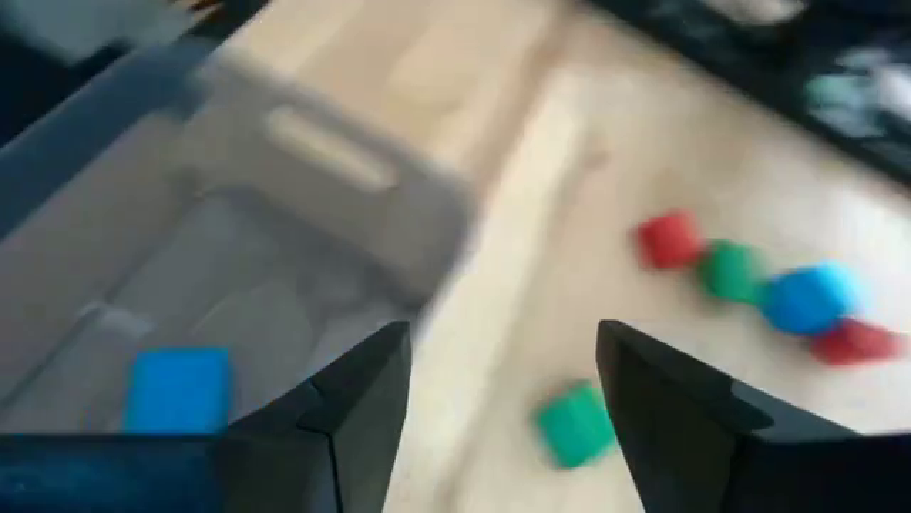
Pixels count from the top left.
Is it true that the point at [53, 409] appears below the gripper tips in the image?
Yes.
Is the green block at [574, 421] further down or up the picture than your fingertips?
The green block at [574, 421] is further down in the picture.
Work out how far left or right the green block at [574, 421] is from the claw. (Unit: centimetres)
Roughly 4.4 cm right.
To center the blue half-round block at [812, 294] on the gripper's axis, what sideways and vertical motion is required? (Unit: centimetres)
Move the gripper 21.0 cm right and 6.6 cm down.
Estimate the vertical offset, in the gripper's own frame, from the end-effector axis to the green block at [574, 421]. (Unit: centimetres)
The up/down move of the end effector in its own frame that lines it up with the green block at [574, 421] is 9.4 cm down.
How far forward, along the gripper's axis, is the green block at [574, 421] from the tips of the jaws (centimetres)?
Around 8.3 cm to go.
